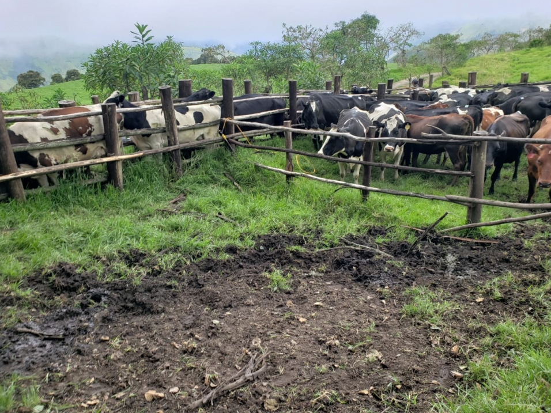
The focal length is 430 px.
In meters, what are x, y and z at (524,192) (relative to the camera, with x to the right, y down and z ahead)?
(4.38, -0.25, 7.54)

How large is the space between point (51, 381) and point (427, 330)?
2.76 meters

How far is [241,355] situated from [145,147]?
483 cm

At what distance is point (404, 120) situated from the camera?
8.89 m

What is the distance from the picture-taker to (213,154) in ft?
24.0

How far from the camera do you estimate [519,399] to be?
242cm

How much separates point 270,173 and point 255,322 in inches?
141

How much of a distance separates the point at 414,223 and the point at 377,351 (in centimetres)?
269

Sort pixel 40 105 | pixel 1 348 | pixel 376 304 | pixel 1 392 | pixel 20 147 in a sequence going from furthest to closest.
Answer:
1. pixel 40 105
2. pixel 20 147
3. pixel 376 304
4. pixel 1 348
5. pixel 1 392

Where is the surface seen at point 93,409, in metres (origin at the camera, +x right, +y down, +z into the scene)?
(-1.11, 1.24, 2.59)

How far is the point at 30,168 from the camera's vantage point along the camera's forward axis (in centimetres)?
563

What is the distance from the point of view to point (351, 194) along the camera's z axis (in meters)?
6.10

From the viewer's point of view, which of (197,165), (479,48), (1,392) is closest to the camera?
(1,392)

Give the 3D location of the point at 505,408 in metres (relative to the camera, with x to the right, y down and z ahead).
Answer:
(1.27, 1.12, 2.37)

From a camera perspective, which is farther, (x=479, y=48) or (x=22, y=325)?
(x=479, y=48)

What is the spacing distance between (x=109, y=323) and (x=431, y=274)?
308 cm

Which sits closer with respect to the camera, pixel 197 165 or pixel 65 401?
pixel 65 401

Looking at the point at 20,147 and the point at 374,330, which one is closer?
the point at 374,330

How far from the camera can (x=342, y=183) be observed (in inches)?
227

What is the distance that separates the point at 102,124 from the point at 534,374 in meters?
5.86

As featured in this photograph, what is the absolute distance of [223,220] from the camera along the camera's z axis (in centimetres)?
544

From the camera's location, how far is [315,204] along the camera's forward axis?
5.98m

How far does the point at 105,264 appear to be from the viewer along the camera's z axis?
4.28 metres
